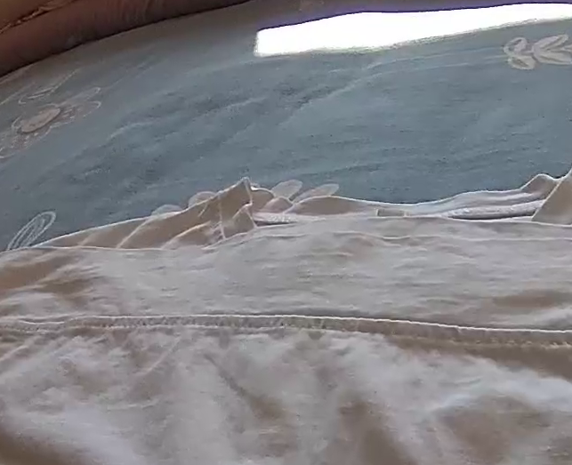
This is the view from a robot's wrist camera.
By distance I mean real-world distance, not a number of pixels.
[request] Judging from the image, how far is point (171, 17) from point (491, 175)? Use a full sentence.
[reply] Taking depth into account, point (171, 17) and point (491, 175) are 0.87 metres apart.
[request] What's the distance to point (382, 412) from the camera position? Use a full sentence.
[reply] Relative to the camera, point (382, 412) sits at a depth of 0.19 metres.
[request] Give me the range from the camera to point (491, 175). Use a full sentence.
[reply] From the lens, point (491, 175) is about 0.32 metres away.
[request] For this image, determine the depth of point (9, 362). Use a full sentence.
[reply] Judging by eye, point (9, 362) is 0.28 metres from the camera.
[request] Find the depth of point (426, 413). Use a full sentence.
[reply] In camera coordinates, point (426, 413) has a depth of 0.18 metres.
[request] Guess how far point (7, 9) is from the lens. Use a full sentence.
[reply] The camera is separated from point (7, 9) by 1.25 metres.
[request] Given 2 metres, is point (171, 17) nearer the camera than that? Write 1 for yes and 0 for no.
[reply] 1
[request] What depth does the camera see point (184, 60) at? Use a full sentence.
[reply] The distance between the lens and point (184, 60) is 0.74 metres.
